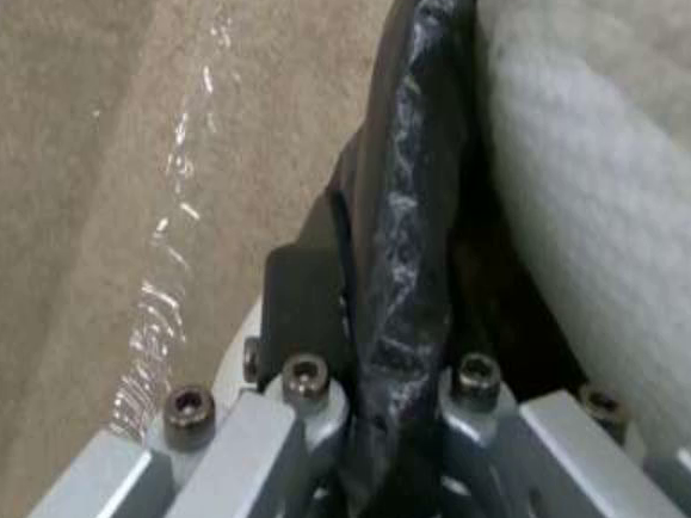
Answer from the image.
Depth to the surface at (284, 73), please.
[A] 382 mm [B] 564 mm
B
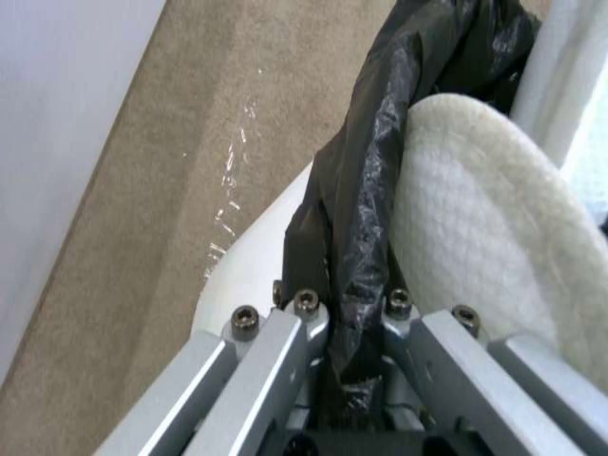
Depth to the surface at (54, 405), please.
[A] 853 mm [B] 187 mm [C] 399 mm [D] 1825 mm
C
